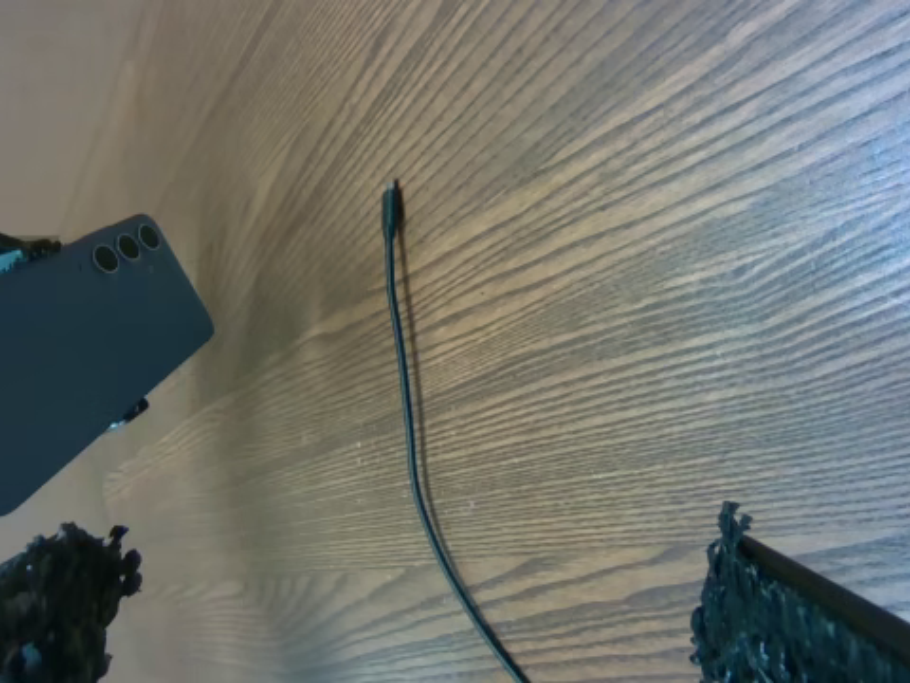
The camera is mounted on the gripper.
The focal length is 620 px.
Sideways, where's the phone compared to the fingertips?
Left by 0.155 metres.

What's the forward offset of the phone from the fingertips along the tool axis?
0.129 metres.

